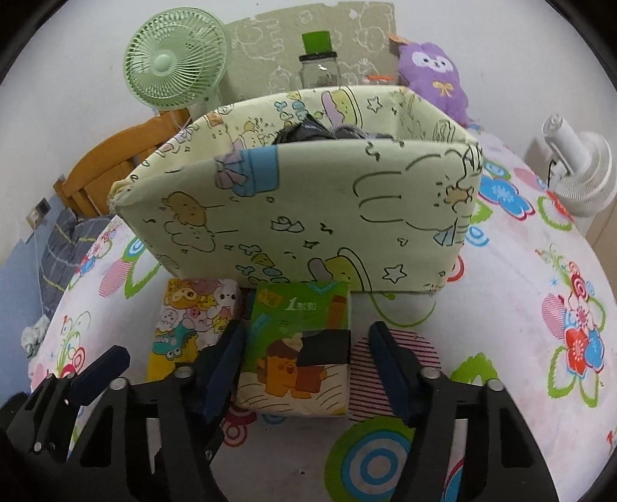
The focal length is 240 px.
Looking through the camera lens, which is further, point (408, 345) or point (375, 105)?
point (375, 105)

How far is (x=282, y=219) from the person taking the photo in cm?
10.5

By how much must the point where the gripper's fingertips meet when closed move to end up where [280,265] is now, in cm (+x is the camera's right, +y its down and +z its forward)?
(-1.6, -3.6, 0.3)

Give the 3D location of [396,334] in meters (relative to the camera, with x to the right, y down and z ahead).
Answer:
(0.052, 0.041, 0.127)

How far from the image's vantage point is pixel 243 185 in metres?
0.091

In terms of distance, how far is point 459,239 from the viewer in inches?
3.89

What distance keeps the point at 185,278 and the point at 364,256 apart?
4.44 inches

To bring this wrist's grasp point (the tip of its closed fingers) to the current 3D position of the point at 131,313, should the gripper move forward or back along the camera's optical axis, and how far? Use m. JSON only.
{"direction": "forward", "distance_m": 0.042}

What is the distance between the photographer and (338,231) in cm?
10.7

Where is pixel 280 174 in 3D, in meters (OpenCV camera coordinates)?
(-0.010, -0.034, 0.085)

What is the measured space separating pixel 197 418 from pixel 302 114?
23.3 centimetres

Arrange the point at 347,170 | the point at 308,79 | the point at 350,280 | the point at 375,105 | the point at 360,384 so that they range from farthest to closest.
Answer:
the point at 308,79
the point at 375,105
the point at 350,280
the point at 360,384
the point at 347,170

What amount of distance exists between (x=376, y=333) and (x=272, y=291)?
0.061 m

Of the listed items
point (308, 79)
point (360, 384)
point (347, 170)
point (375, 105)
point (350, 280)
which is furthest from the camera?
point (308, 79)

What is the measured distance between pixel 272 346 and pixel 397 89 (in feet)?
0.736

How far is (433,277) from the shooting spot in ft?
0.402

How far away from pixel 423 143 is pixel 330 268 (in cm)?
8.0

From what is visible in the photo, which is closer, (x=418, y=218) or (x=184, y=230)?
(x=418, y=218)

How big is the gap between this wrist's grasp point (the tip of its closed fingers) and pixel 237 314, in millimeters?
45

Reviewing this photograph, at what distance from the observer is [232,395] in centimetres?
10.2

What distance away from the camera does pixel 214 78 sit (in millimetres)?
302

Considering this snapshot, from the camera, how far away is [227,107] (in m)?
0.191

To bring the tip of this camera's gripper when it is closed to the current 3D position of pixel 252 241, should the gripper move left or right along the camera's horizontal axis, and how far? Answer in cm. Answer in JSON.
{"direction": "left", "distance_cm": 2.9}

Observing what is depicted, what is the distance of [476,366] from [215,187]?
0.540ft

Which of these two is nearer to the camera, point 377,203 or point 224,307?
point 377,203

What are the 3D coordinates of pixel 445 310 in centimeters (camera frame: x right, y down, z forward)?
(8.7, 2.9, 12.9)

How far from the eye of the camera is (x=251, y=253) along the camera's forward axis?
0.127 metres
